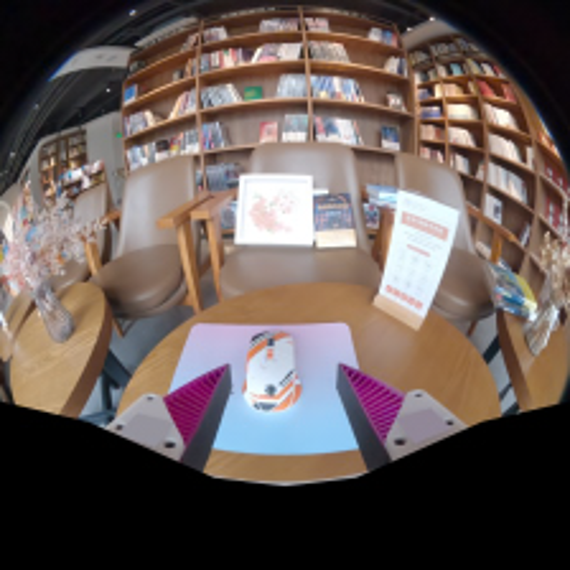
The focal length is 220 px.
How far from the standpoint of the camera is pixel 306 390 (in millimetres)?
261

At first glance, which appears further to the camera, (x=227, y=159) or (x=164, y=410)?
(x=227, y=159)

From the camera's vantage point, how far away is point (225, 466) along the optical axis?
0.176m

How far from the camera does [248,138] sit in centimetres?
163.2

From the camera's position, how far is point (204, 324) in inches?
14.27

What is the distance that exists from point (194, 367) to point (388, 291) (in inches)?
13.63

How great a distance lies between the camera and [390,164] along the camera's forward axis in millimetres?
1650

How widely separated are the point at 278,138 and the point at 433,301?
68.65 inches

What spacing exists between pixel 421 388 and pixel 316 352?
0.167 metres

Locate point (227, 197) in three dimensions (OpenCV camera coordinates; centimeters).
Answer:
(-20.9, -31.7, 75.0)

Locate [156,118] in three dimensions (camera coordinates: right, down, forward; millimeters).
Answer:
(-1174, -1512, 1304)

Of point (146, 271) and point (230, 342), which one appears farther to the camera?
point (146, 271)

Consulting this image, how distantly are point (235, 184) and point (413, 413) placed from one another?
75.57 inches

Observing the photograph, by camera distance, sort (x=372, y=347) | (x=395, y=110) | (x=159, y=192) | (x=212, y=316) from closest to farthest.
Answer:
(x=372, y=347)
(x=212, y=316)
(x=159, y=192)
(x=395, y=110)

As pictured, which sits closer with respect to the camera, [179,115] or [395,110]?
[395,110]

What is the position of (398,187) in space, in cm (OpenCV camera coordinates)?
(47.5, -40.9, 78.5)

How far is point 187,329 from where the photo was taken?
354 mm

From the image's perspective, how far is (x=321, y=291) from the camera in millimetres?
429

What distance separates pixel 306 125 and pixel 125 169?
171.8 cm

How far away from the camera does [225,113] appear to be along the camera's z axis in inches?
56.31

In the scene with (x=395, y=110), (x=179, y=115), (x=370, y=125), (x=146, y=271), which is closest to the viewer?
(x=146, y=271)

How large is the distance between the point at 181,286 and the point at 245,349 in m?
0.531

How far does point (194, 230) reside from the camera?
0.836 meters
